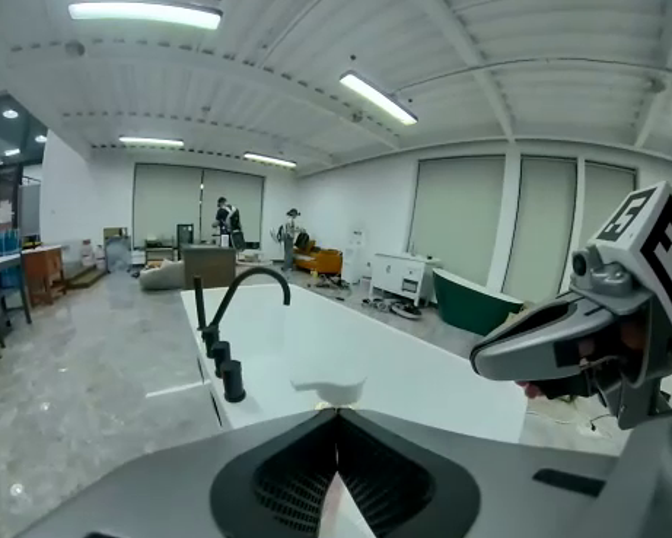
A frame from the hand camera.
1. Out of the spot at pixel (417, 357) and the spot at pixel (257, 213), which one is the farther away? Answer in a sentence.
Looking at the spot at pixel (417, 357) and the spot at pixel (257, 213), the one further back is the spot at pixel (257, 213).
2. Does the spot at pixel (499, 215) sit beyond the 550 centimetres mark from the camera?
nope
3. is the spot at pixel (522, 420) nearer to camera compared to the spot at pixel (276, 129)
yep
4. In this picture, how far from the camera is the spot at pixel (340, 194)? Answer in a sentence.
The picture puts the spot at pixel (340, 194) at a depth of 513 centimetres.
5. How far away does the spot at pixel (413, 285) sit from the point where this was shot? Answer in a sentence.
The camera is separated from the spot at pixel (413, 285) by 346 centimetres.
